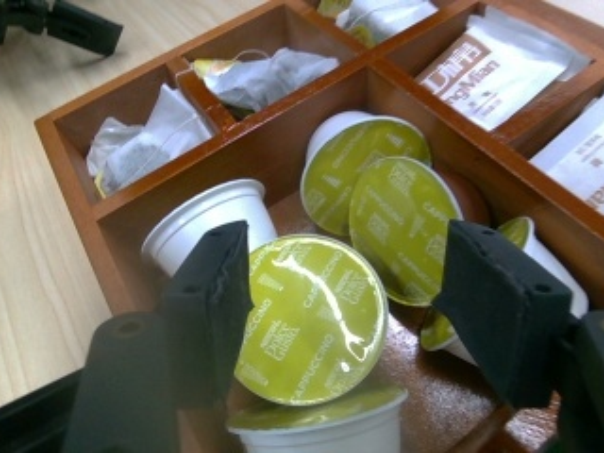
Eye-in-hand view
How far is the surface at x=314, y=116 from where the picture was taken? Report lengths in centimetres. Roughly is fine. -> Roughly 17cm.
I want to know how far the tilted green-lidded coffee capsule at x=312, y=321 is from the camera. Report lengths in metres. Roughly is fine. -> Roughly 0.12m.
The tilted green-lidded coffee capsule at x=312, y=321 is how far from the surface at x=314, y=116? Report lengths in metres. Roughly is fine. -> Roughly 0.09m.
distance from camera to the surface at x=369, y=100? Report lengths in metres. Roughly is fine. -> Roughly 0.18m.
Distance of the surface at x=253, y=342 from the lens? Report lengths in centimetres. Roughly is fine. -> Roughly 12cm.
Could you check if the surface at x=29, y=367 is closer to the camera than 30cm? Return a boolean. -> True
